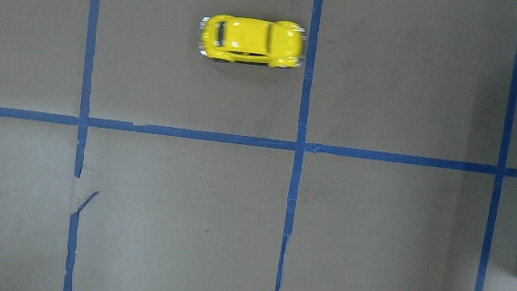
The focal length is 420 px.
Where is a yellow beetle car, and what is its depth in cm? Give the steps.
Position in the image: (231, 38)
Opposite edges: (200, 36), (305, 46)
Apparent span = sqrt((305 - 200)^2 + (46 - 36)^2) = 105 px
True span ≈ 11.5 cm
Depth = focal length * true span / apparent span = 420 * 11.5 / 105 = 46.0 cm
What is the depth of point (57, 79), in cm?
46.9
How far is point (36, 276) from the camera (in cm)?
48.9
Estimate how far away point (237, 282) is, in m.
0.498
